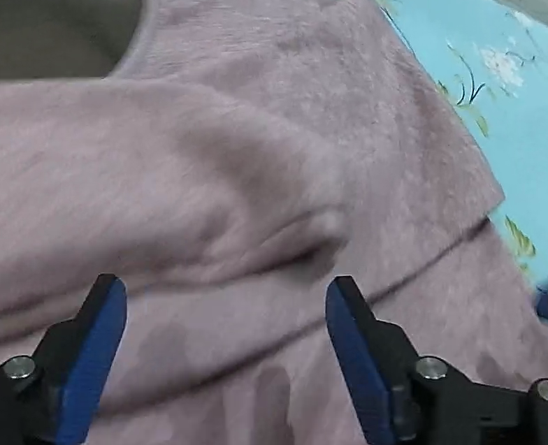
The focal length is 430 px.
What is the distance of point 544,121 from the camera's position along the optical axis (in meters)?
0.344

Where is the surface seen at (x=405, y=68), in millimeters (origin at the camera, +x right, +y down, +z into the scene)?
(92, -102, 273)

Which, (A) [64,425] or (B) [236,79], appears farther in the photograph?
(B) [236,79]

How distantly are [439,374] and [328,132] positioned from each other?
0.179 metres

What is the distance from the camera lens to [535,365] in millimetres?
195

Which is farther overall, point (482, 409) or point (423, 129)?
point (423, 129)

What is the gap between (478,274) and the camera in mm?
224

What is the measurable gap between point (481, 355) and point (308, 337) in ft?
0.332

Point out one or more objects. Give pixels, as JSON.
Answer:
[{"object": "fuzzy mauve-pink knit sweater", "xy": [66, 191]}]

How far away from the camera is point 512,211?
26.4cm

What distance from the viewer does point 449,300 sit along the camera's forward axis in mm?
213

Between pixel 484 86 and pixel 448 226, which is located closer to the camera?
pixel 448 226

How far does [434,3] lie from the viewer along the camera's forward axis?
37.9 centimetres

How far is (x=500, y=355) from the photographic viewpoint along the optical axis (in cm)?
19.8

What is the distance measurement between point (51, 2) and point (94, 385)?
8.39 inches

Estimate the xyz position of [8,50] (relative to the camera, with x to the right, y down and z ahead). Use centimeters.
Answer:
(-13.5, -8.6, 17.7)

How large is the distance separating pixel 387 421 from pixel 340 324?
37mm

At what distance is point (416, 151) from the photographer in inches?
9.67
